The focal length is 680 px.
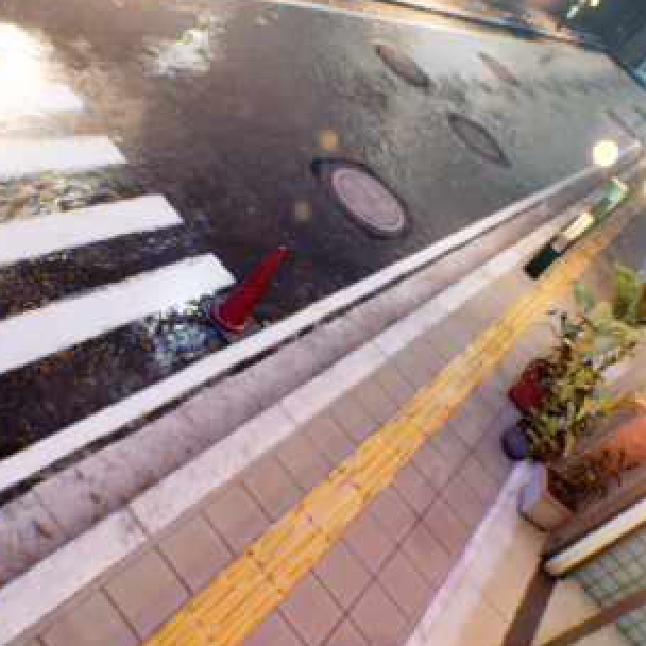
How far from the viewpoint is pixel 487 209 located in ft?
33.5

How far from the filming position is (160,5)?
332 inches

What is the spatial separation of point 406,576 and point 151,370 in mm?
2192

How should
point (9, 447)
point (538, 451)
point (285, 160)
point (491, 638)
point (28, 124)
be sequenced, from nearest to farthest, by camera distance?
point (9, 447) < point (491, 638) < point (28, 124) < point (538, 451) < point (285, 160)

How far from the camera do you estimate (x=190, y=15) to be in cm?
871

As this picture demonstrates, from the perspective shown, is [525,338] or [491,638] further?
[525,338]

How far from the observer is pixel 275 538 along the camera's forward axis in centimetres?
429

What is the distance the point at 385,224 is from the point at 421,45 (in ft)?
26.4

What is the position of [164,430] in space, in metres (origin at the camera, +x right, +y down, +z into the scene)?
(-0.99, 0.66, 4.59)

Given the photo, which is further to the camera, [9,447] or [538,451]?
[538,451]

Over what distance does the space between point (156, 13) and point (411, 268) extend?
14.6ft

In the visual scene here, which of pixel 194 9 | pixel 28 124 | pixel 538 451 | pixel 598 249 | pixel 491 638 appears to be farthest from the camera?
pixel 598 249

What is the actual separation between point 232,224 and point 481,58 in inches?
510

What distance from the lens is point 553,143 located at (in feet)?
50.0

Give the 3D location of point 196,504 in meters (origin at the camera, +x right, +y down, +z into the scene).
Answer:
(-0.71, 1.02, 4.15)

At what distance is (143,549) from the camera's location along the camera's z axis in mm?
3821

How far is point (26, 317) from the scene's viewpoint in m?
4.56

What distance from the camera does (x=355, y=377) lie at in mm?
5634

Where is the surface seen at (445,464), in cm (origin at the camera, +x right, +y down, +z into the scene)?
(101, 111, 557)

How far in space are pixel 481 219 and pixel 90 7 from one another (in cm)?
581

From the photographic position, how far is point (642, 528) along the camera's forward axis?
16.2ft

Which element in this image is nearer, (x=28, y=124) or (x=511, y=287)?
(x=28, y=124)

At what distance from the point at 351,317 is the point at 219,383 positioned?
1.79 m
